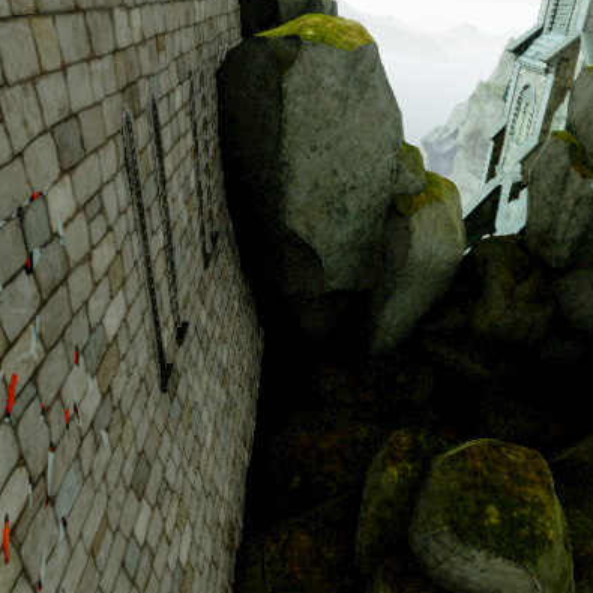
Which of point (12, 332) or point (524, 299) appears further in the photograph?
point (524, 299)

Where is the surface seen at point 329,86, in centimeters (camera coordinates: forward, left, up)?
(881, -66, 403)

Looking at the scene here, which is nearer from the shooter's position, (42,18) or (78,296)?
(42,18)

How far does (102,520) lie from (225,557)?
470 centimetres

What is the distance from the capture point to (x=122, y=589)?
5.41m

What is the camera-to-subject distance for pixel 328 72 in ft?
28.4

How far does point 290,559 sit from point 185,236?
19.8 ft

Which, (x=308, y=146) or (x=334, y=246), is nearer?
(x=308, y=146)

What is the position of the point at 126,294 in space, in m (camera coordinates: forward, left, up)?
(5.34, 1.73, 0.05)

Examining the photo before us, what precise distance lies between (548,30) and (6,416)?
2779cm

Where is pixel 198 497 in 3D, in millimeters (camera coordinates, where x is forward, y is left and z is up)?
(7954, 1418, -3029)

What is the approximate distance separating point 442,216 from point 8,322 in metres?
10.6

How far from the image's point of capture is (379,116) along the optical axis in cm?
979

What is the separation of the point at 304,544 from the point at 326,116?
26.5ft

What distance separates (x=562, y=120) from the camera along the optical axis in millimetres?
20992

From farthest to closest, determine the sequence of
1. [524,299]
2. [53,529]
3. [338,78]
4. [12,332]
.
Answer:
[524,299] > [338,78] > [53,529] > [12,332]

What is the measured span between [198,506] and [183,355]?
2.30 meters

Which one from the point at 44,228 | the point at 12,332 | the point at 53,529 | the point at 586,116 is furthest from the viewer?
the point at 586,116

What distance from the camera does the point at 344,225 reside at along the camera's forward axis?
35.5ft

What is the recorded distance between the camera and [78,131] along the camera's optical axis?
402cm

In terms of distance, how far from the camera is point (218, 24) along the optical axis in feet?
33.0

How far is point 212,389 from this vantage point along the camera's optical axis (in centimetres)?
929

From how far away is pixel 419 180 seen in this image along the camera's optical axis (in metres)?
11.2
